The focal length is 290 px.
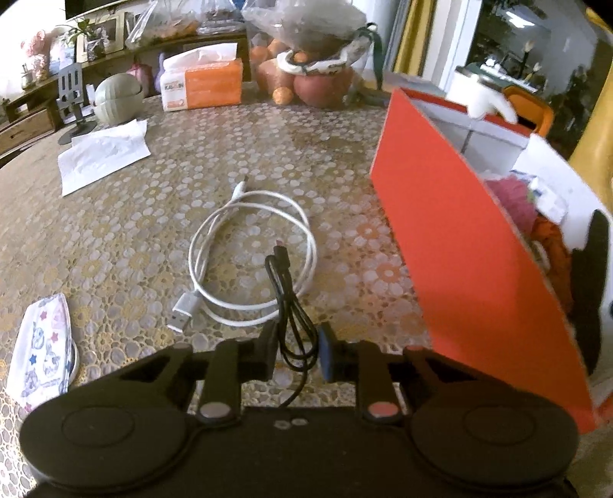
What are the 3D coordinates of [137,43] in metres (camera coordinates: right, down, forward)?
(-0.809, -1.071, 0.916)

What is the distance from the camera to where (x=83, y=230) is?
0.701 feet

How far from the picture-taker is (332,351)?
3.87 inches

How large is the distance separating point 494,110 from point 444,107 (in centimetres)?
20.2

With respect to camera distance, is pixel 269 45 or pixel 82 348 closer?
pixel 82 348

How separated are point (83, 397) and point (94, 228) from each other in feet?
0.74

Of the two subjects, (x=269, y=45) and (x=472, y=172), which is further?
(x=269, y=45)

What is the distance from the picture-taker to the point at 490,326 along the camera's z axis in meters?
0.12

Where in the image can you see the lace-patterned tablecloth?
(134,230)

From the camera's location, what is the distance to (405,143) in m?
0.20

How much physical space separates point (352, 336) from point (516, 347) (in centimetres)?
10.4

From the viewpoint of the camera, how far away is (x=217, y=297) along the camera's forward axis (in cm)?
18.8

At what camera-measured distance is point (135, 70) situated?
1.06 metres

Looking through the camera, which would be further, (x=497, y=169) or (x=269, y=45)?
(x=269, y=45)

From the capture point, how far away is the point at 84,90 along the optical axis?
107.5cm

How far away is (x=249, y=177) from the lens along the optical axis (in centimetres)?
27.4

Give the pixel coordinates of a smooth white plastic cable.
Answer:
[253, 261]

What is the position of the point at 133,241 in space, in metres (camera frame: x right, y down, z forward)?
(-0.141, -0.016, 0.211)

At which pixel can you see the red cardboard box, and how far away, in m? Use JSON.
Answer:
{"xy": [460, 245], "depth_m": 0.144}

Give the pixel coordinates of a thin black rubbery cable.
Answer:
(284, 307)
